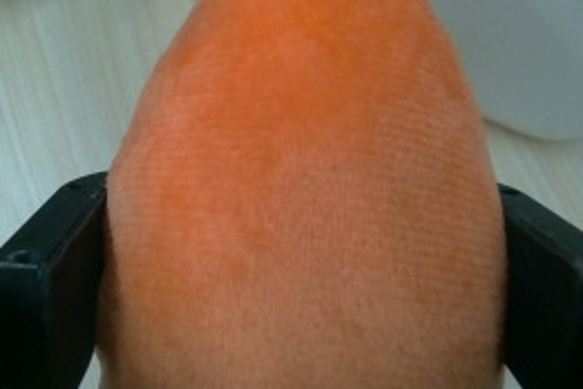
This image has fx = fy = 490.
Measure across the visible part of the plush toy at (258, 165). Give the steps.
Real size: about 6.1 cm
Edges: (115, 165), (490, 165)
Apparent size = 490 - 115 = 375 px
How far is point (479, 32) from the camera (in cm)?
17.9
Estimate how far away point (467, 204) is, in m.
0.07
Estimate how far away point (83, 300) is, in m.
0.07
